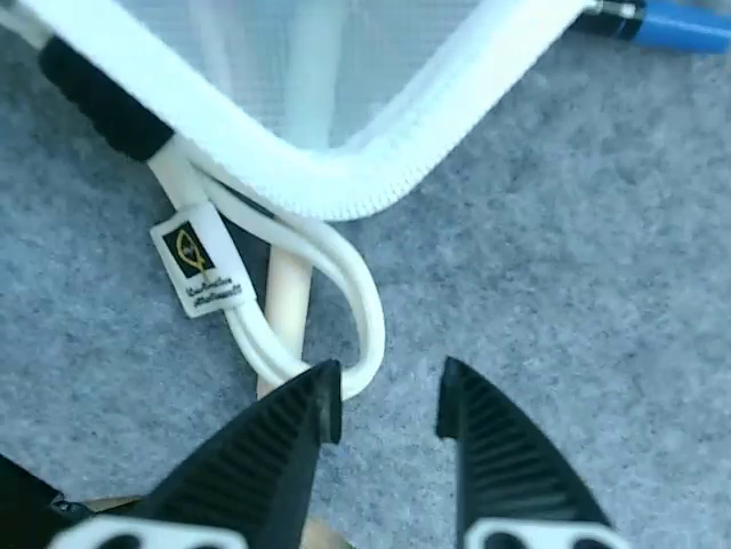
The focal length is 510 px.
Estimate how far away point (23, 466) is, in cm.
17.0
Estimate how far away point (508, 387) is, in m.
0.165
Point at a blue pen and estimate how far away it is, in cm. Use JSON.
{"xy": [674, 23], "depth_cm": 12.1}
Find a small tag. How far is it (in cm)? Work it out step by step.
Position in the image: (197, 273)
Endpoints: (179, 211), (223, 308)
Size in the image = sqrt((223 - 179)^2 + (308 - 211)^2) = 107 px
Real size: about 2.9 cm
Distance = focal length * real size / size in the image = 510 * 2.9 / 107 = 13.8 cm
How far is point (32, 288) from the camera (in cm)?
15.2
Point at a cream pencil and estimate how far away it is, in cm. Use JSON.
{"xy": [287, 302], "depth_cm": 14.6}
